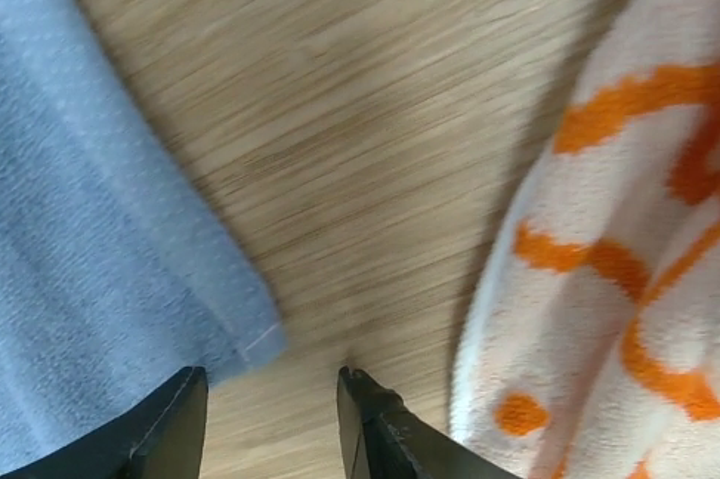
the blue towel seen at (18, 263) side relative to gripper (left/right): Left.
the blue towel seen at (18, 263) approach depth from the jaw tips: 2.3 centimetres.
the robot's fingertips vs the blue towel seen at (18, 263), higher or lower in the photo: Lower.
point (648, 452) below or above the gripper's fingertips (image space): Below.
